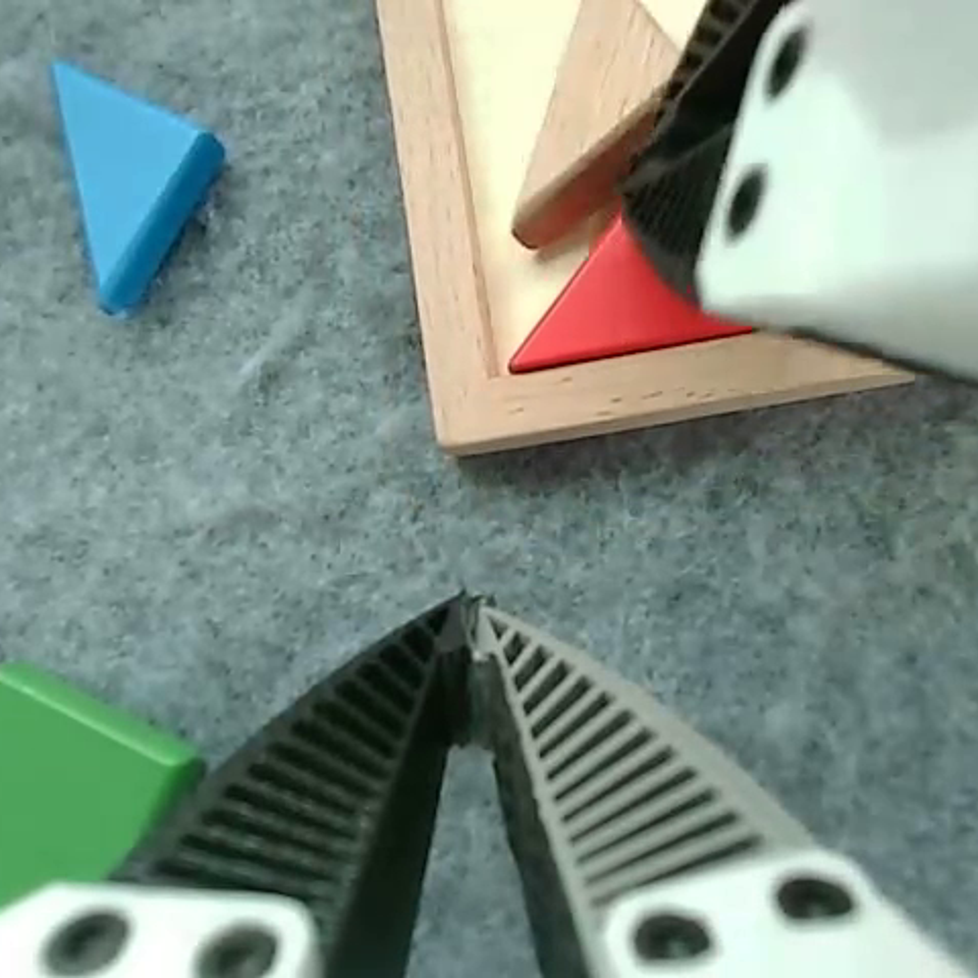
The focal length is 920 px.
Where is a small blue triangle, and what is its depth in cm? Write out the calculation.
Location: (145, 164)
Edges: (77, 189), (223, 159)
Span in the image = √((223 − 77)² + (189 − 159)²) = 149 px
Physical span ≈ 2.4 cm
Distance = focal length × physical span / span in the image = 920 × 2.4 / 149 = 14.8 cm
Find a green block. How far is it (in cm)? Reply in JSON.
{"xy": [49, 785], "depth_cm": 13.2}
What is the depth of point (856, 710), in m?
0.129
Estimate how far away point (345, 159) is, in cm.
15.4
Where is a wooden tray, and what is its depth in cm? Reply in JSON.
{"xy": [471, 62], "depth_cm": 15.1}
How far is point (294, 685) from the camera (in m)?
0.142
